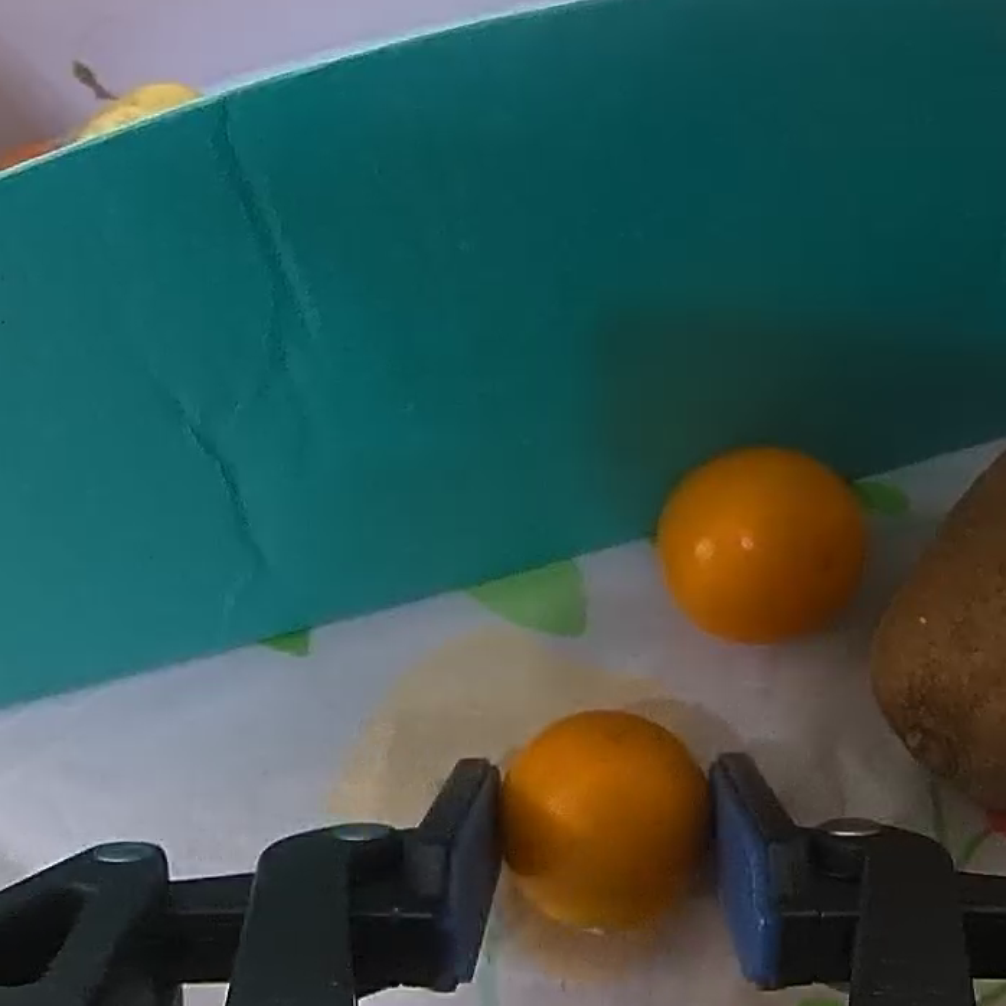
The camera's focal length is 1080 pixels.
quick check: the round orange fruit at (x=761, y=544) or the teal cardboard box at (x=448, y=322) closer to cam?
The teal cardboard box.
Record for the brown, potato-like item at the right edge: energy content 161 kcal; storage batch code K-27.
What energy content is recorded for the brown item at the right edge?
161 kcal
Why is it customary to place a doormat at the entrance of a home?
A doormat allows people to wipe dirt and moisture from their shoes before entering.
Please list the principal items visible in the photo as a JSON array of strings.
["round orange fruit", "round orange fruit", "brown potato-like object", "teal panel", "partly hidden yellow object with a stem", "black gripper jaws", "patterned cloth"]
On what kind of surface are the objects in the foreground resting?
They are resting on a whitish covering printed with a colourful pattern that includes green shapes.
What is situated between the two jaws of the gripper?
A round orange fruit
Compared to 3.4 in, is the round orange fruit at (x=761, y=544) wider? (Y/N)
N.
